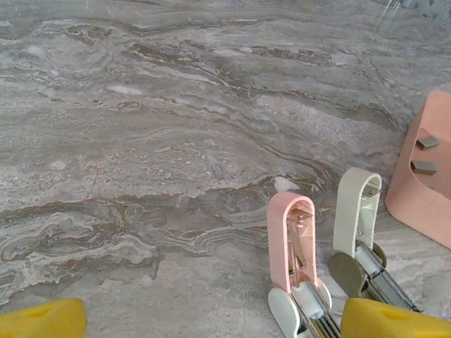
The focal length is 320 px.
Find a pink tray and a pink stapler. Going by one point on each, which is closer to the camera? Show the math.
Pink tray: pixel (427, 195), depth ≈ 23.4 cm
Pink stapler: pixel (300, 301), depth ≈ 18.3 cm
Comparison: 18.3 < 23.4
Closer to the camera: pink stapler
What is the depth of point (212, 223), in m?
0.232
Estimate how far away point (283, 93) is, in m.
0.363
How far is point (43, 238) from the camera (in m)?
0.201
